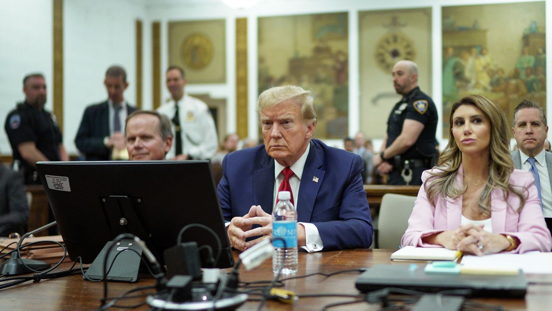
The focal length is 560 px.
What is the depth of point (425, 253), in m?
1.752
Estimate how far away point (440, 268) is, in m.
1.381
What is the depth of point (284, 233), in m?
1.674
